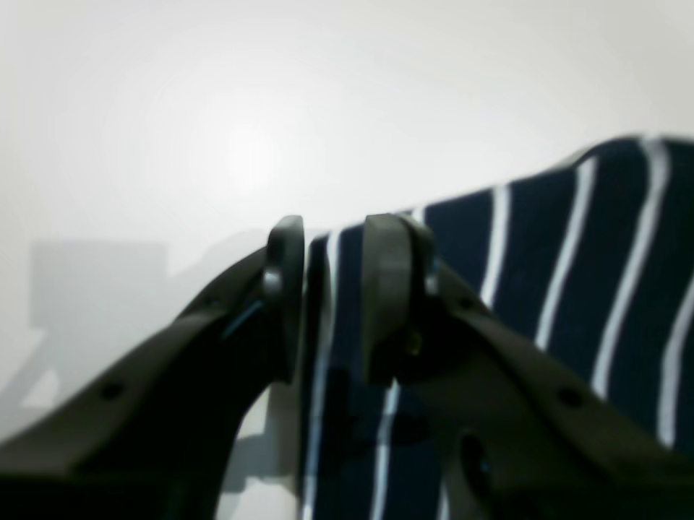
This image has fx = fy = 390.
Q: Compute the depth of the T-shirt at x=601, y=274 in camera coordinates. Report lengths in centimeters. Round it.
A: 14 cm
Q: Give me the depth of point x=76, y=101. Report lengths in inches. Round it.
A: 6 in
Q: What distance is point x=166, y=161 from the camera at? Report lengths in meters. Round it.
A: 0.14 m
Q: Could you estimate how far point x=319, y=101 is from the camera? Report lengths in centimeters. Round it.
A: 14 cm
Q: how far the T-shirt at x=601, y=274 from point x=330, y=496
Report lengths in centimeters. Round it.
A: 13 cm
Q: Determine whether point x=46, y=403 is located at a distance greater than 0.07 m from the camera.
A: Yes
